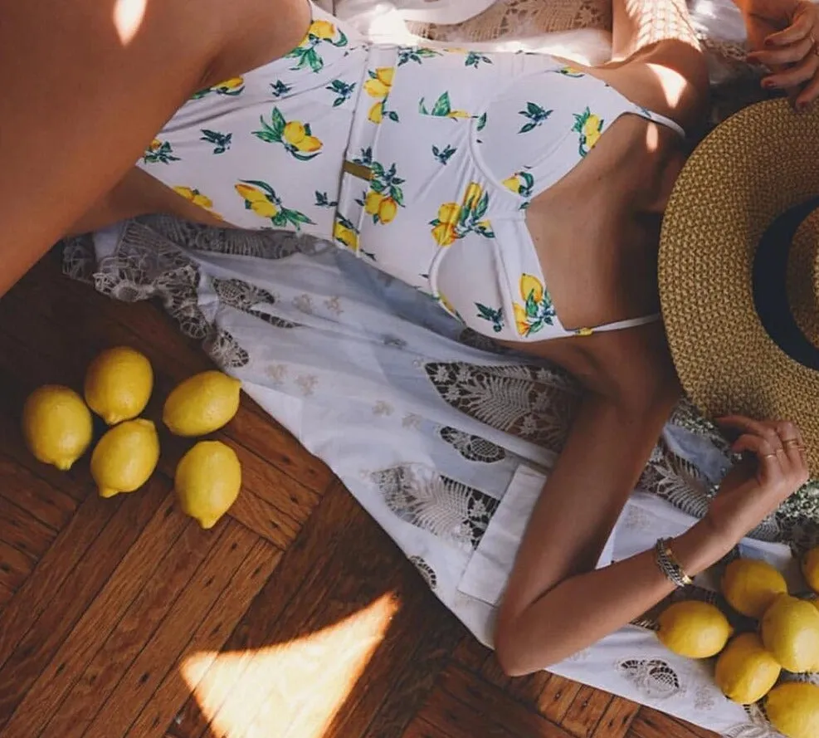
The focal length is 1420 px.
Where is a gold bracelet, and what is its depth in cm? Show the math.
Position in the image: (670, 564)
Opposite edges: (657, 540), (684, 586)
Size in the image = sqrt((684 - 657)**2 + (586 - 540)**2) = 53 px
True size ~ 5.0 cm
Distance = focal length * true size / size in the image = 1420 * 5.0 / 53 = 134.0 cm
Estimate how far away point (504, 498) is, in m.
1.47
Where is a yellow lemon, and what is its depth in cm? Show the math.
Position in the image: (207, 481)
Opposite edges: (200, 525), (215, 441)
Size in the image = sqrt((215 - 200)**2 + (525 - 441)**2) = 85 px
True size ~ 8.5 cm
Distance = focal length * true size / size in the image = 1420 * 8.5 / 85 = 142.0 cm
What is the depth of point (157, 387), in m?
1.47
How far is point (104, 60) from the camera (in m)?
1.03
